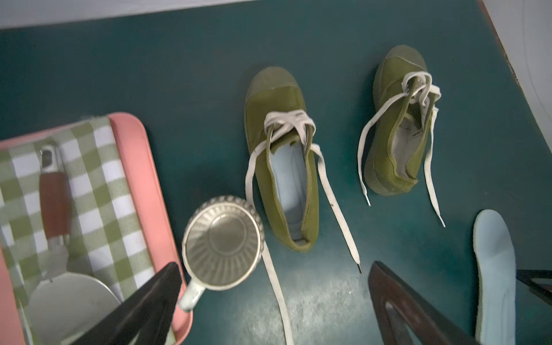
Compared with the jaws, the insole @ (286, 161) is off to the right.
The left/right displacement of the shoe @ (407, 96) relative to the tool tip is 19.2cm to the right.
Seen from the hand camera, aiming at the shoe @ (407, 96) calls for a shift up.
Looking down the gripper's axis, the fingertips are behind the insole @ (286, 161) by 21.1cm.
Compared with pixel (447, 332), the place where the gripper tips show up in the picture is higher.
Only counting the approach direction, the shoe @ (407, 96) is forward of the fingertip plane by 22.7cm.
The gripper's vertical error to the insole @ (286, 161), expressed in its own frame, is 4.0cm down.
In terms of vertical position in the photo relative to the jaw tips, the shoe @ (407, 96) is further up.
